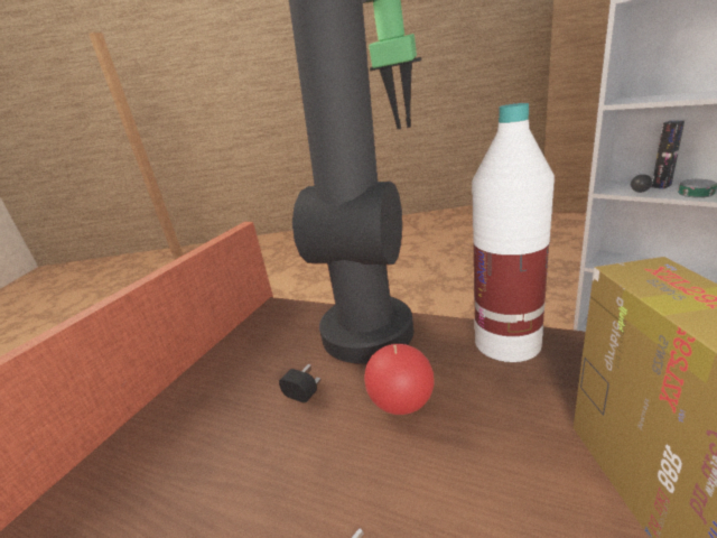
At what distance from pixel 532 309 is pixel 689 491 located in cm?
24.2

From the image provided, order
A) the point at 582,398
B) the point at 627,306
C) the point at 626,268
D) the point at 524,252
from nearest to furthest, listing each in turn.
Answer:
the point at 627,306 < the point at 626,268 < the point at 582,398 < the point at 524,252

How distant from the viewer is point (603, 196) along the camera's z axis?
1.267 m

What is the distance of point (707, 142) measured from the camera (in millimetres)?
1170

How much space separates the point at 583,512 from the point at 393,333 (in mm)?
283

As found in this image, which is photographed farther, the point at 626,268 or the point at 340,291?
the point at 340,291

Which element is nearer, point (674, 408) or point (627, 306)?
point (674, 408)

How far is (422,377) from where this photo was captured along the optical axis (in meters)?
0.430

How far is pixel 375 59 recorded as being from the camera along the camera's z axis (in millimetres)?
718

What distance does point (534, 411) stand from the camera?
43.6 centimetres

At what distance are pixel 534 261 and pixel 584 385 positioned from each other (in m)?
0.143

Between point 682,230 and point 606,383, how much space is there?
1312 millimetres

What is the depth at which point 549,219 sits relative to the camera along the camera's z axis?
44.5 cm

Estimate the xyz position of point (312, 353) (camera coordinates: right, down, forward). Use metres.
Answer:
(-0.070, 0.128, 0.591)

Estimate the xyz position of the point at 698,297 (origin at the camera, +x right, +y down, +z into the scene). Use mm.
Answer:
(236, 20, 271)

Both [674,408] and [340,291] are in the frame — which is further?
[340,291]

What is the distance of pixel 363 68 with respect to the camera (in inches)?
17.77

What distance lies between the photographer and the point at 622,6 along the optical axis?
1.102m

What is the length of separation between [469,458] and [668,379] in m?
0.201

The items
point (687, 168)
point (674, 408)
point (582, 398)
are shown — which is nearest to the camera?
point (674, 408)

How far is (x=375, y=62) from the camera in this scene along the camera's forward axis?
720 mm

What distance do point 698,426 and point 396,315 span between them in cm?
37.8

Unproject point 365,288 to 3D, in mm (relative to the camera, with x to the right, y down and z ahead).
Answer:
(10, 27, 531)
